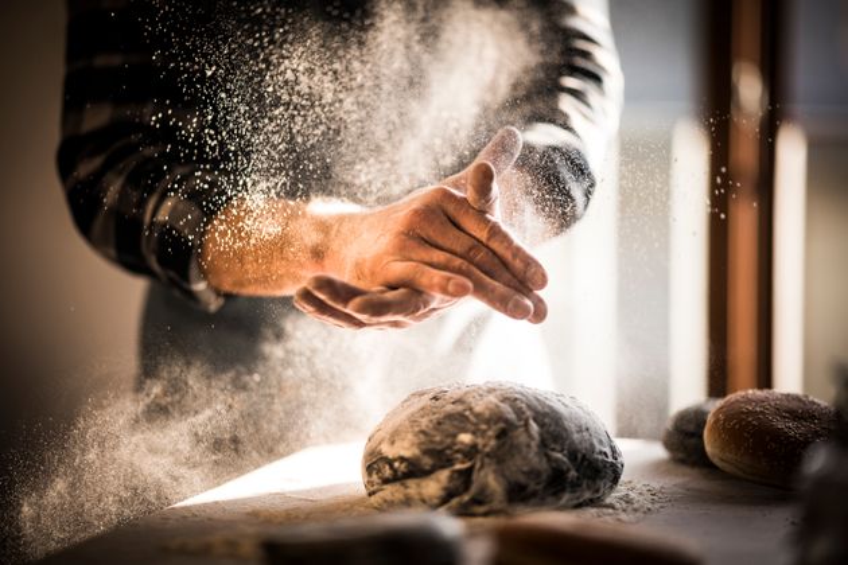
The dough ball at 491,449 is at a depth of 959 millimeters.
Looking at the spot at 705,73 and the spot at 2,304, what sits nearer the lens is the spot at 2,304.
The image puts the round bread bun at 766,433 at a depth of 1058 millimeters.
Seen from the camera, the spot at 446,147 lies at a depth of 1196 millimeters.
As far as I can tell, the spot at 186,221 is 1136 millimeters from the camera.
